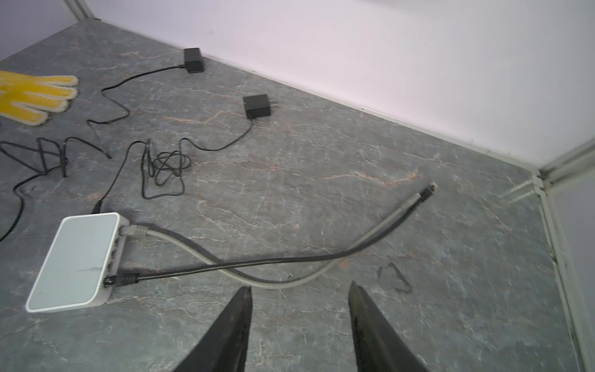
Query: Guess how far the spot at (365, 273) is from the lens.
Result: Approximately 29.1 cm.
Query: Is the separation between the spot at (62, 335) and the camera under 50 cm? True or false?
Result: True.
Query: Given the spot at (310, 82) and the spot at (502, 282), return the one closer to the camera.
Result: The spot at (502, 282).
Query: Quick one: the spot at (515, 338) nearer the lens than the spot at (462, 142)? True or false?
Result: True.
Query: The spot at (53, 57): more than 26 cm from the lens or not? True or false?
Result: True.
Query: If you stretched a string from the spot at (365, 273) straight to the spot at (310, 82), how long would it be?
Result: Approximately 38.8 cm.
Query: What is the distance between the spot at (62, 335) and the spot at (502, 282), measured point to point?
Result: Approximately 56.3 cm.
